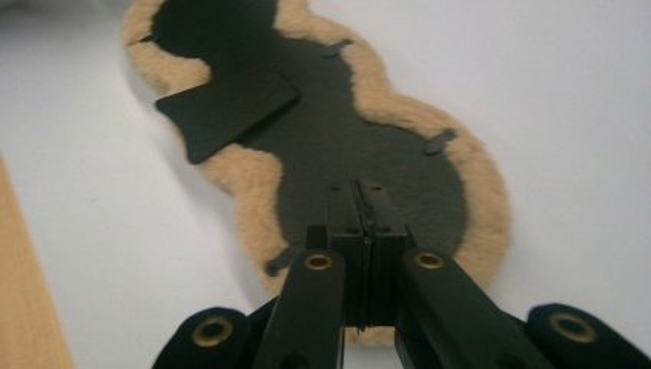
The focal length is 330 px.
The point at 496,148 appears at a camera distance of 20.2 centimetres.
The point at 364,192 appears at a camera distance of 10.2 centimetres.
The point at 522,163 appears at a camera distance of 19.6 centimetres.
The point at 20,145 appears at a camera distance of 21.3 centimetres.
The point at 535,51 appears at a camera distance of 23.9 centimetres.
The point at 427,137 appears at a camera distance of 17.4 centimetres.
